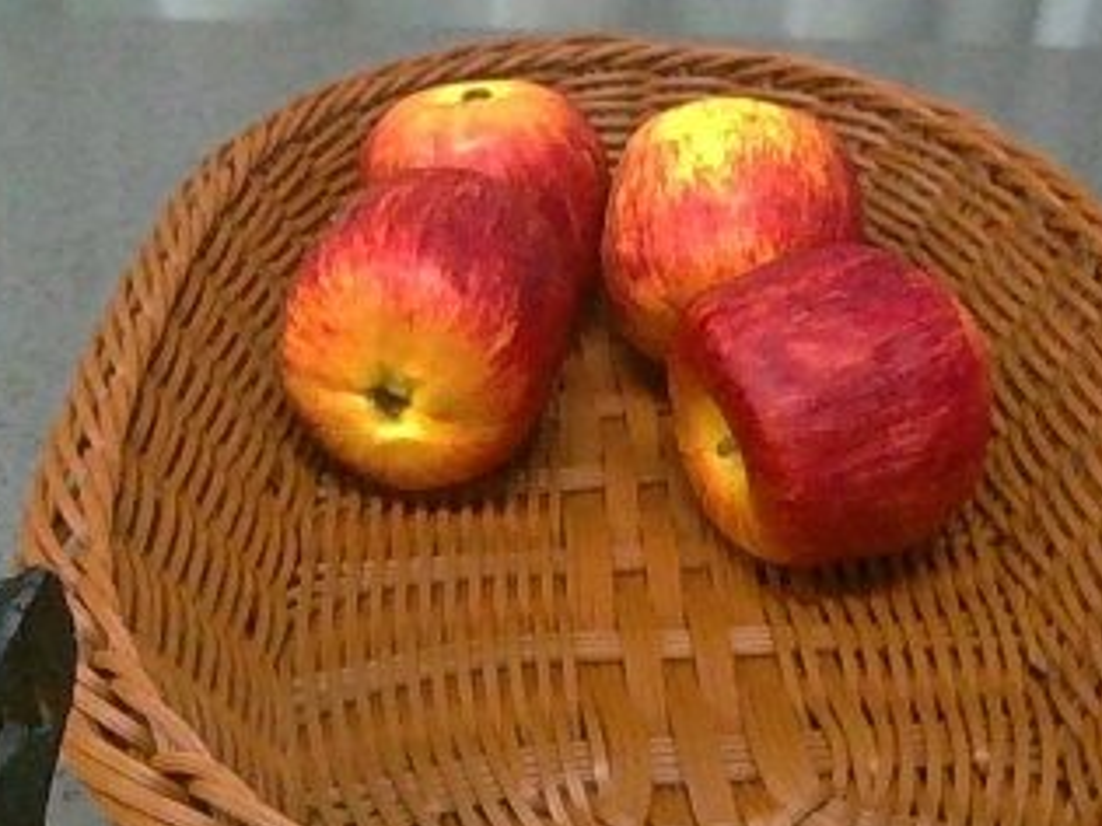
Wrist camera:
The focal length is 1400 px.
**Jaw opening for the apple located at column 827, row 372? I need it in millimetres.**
70 millimetres

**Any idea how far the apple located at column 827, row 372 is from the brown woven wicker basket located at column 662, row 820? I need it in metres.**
0.093 metres

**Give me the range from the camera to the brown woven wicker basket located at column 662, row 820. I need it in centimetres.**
25.7 centimetres

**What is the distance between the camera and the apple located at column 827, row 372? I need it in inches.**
11.1 inches

